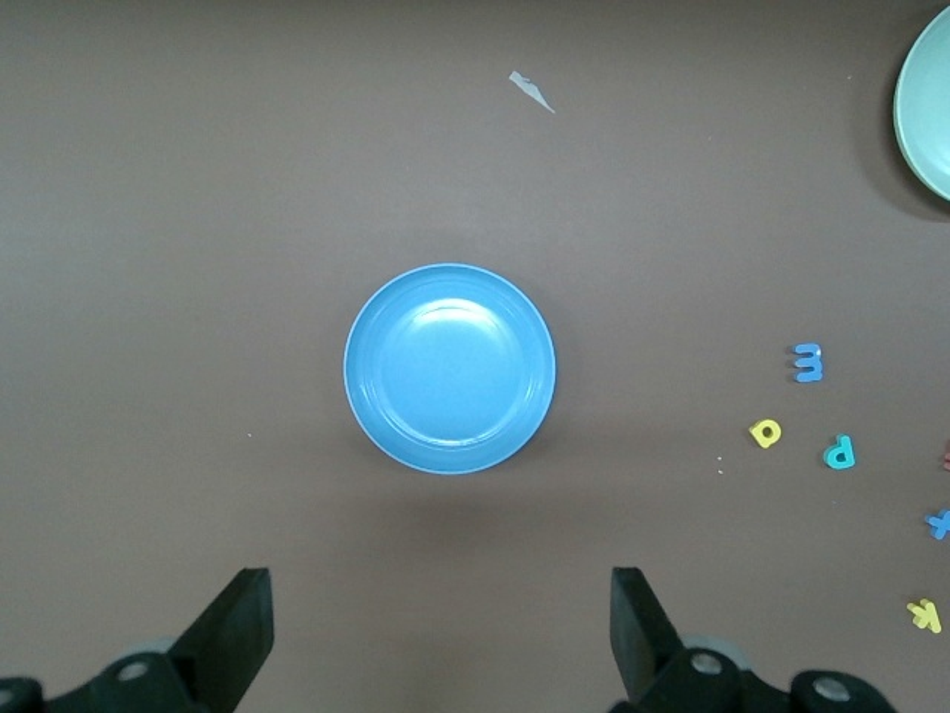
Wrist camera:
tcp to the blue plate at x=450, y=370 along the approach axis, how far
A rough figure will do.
39 centimeters

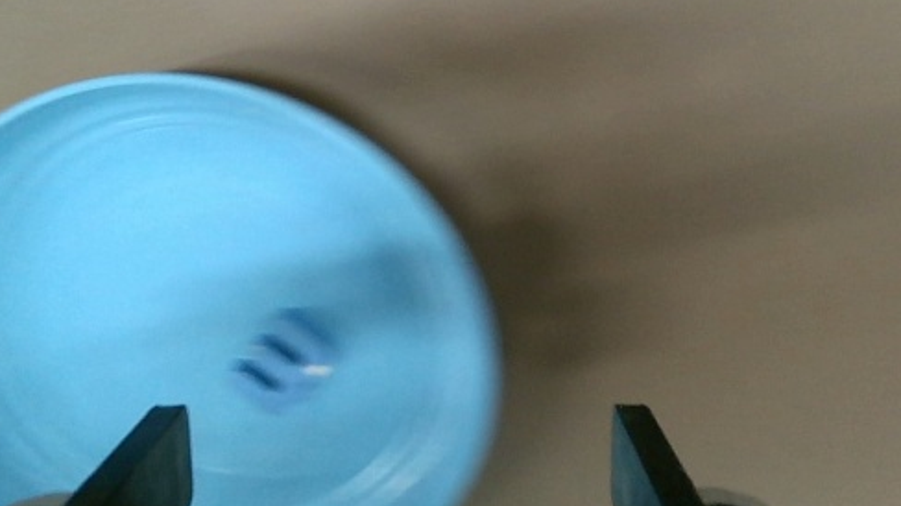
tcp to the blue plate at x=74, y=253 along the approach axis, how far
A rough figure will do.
8 centimeters

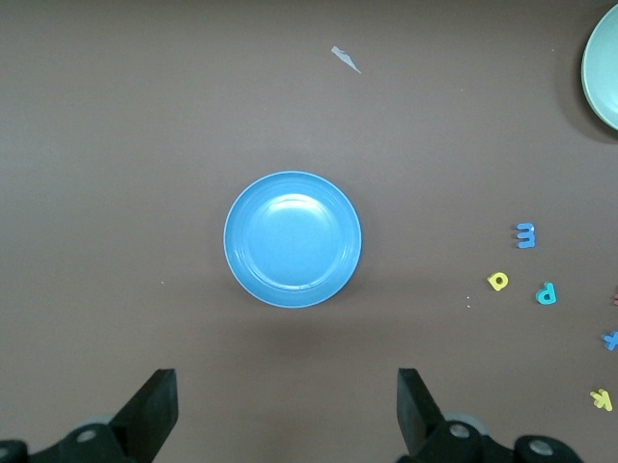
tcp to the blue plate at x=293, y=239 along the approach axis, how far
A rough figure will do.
39 centimeters

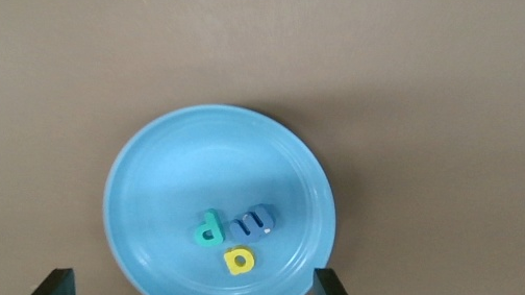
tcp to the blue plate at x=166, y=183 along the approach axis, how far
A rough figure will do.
20 centimeters

